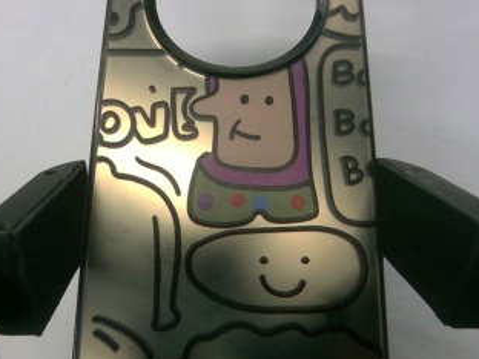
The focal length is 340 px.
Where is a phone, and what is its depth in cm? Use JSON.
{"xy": [231, 269], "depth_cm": 7.6}
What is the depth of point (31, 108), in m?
0.209
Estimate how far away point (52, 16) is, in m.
0.224
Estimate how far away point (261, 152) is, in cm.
8.1
